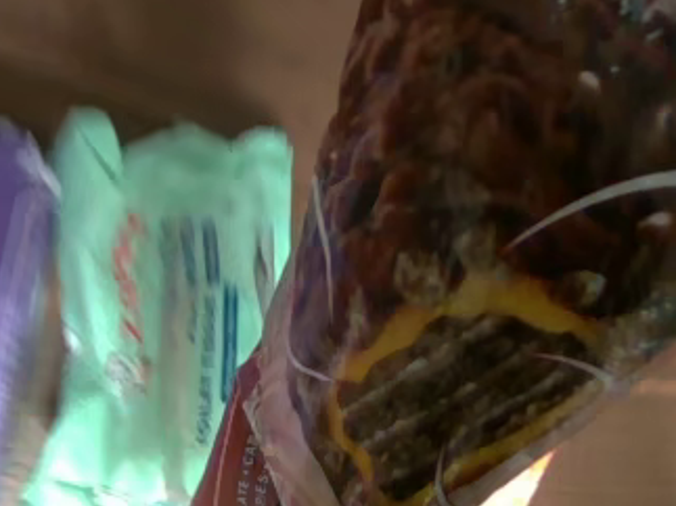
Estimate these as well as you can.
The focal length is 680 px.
- From the camera, how far is point [241, 356]?
(1) 10.3 cm (2) 33.8 cm (3) 61.1 cm (4) 18.7 cm
- (4)
- Who's closer to the camera, the green packet at pixel [162, 331] or the red cookie packet at pixel [538, 226]?
(1) the red cookie packet (2) the green packet
- (1)
- Of point [572, 283] and point [17, 141], which has the smaller depth?
(1) point [572, 283] (2) point [17, 141]
- (1)
- Distance between the red cookie packet at pixel [538, 226] and the green packet at pixel [162, 331] please
(1) 6.6 cm (2) 12.8 cm (3) 3.4 cm
- (2)
- Estimate the distance from the camera to point [105, 7].
(1) 19.6 cm (2) 43.9 cm (3) 29.3 cm (4) 13.1 cm
- (1)
